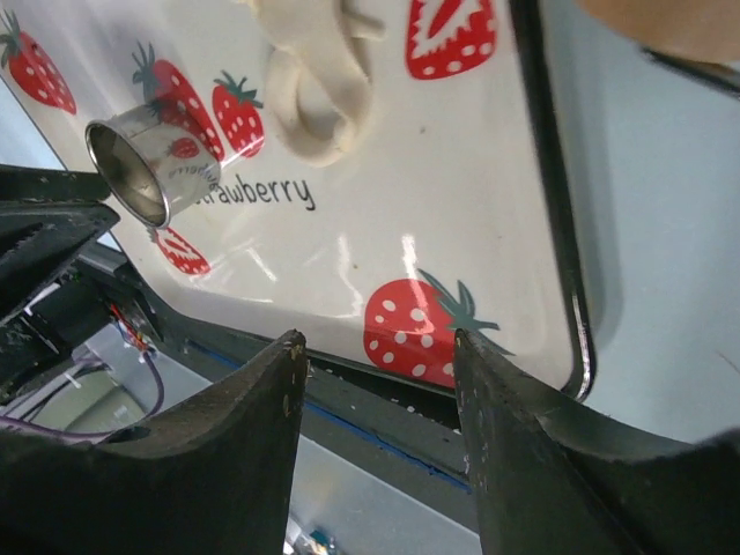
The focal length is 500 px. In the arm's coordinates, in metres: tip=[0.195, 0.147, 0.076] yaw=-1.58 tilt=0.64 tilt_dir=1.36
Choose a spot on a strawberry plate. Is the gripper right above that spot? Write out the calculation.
Strawberry plate: pixel (378, 234)
Spot straight below the gripper: (475, 234)
Error right in the image ≈ -0.045 m
Error up in the image ≈ -0.021 m
Image right, in the arm's axes = (cos(yaw), sin(yaw)) = (cos(-1.58), sin(-1.58)) = (-0.009, -1.000)
Image up, in the arm's axes = (-sin(yaw), cos(yaw)) = (1.000, -0.009)
Move = error right * image right + error up * image up = -0.045 * (-0.009, -1.000) + (-0.021) * (1.000, -0.009) = (-0.021, 0.045) m
Goal = tip + move = (0.195, 0.147) + (-0.021, 0.045) = (0.174, 0.192) m
Length of the move = sqrt((-0.021)^2 + 0.045^2) = 0.050 m
Lined up (within 0.02 m)? 0.050 >= 0.02, so no
